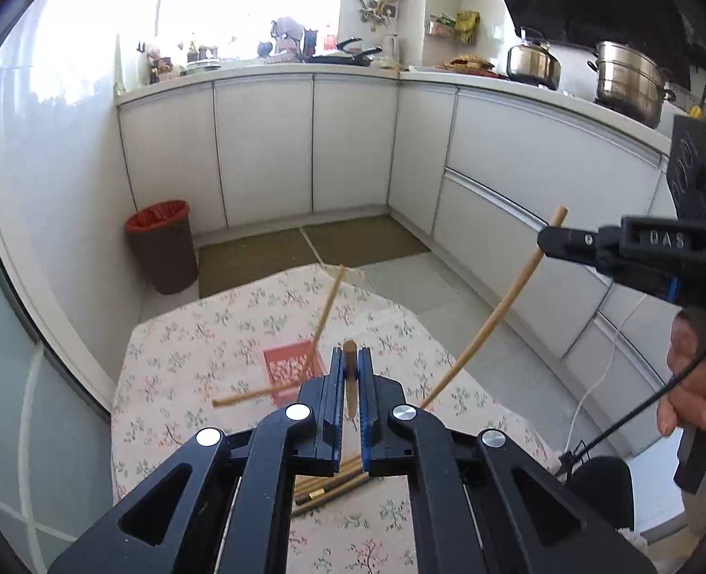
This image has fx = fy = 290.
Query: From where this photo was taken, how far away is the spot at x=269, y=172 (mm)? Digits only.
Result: 1120
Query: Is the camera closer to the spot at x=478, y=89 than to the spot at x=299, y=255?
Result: yep
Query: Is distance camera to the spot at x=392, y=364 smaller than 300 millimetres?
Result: nope
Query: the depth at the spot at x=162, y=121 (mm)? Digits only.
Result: 779
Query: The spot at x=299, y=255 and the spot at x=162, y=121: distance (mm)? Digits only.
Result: 821
